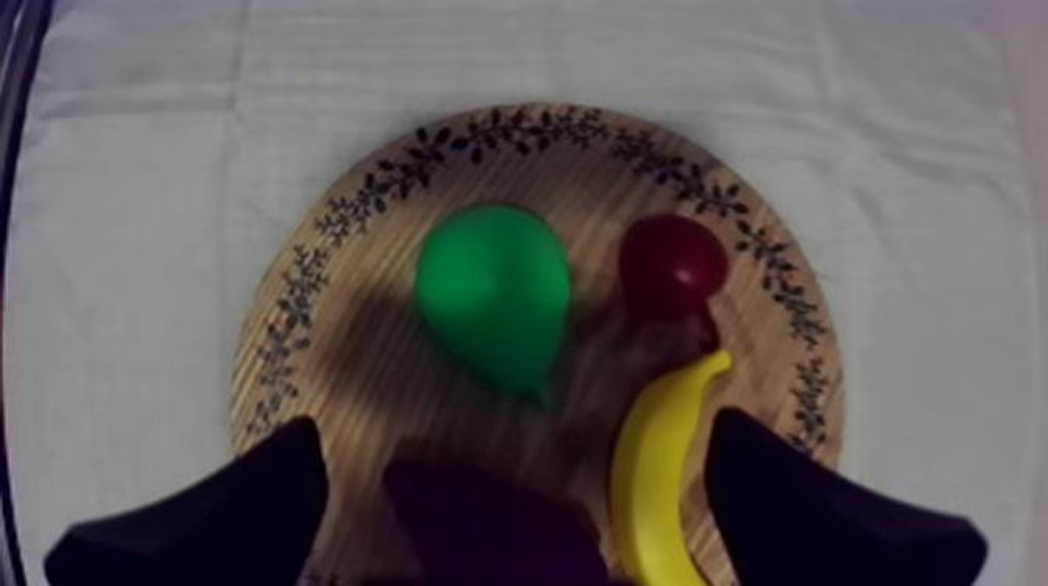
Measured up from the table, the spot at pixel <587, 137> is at 0.0 inches.
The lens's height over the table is 10.8 inches.
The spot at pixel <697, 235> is 1.4 inches above the table.
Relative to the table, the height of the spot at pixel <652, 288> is 1.0 inches.
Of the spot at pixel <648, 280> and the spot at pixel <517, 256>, the spot at pixel <517, 256> is higher.
